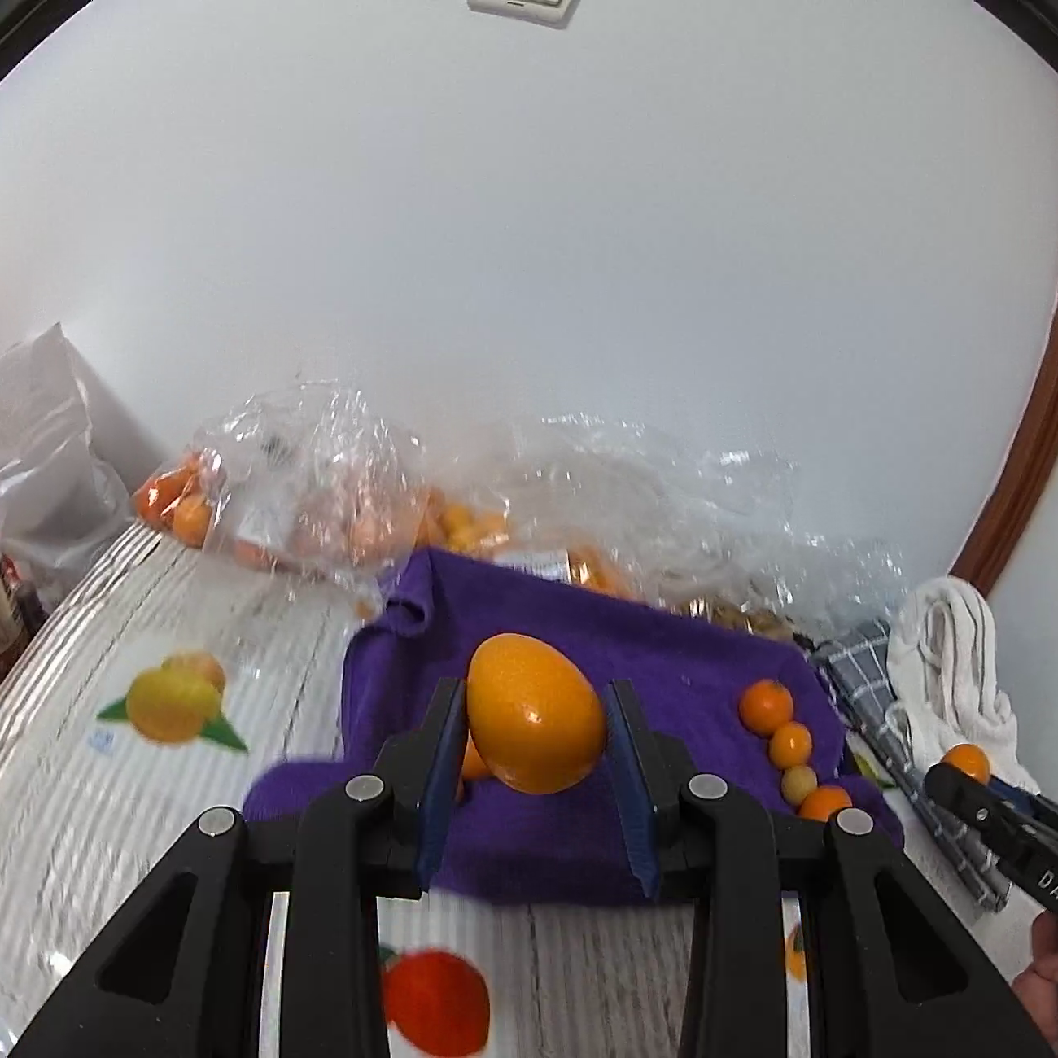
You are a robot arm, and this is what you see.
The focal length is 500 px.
<question>To bring the small round yellow-brown fruit located at (x=797, y=780) horizontally closer to the orange located at (x=535, y=710), is moving it leftward in the image the wrong way?</question>
<answer>no</answer>
<question>Suppose a toss meant for the orange located at (x=535, y=710) hit the small round yellow-brown fruit located at (x=797, y=780) instead. Did it go wide to the right or left of the target, as seen by the camera?</question>
<answer>right</answer>
<question>If this photo were cut into a left photo and a right photo, which one, right or left, would the grey checked cloth located at (x=851, y=662) mostly be missing from?</question>
<answer>left</answer>
<question>Considering only the small round yellow-brown fruit located at (x=797, y=780) and the orange located at (x=535, y=710), is the small round yellow-brown fruit located at (x=797, y=780) in the foreground or the background?</question>
<answer>the background</answer>
<question>Pulled directly away from the camera, would the small round yellow-brown fruit located at (x=797, y=780) lead the way ahead of the orange located at (x=535, y=710)?</question>
<answer>yes</answer>
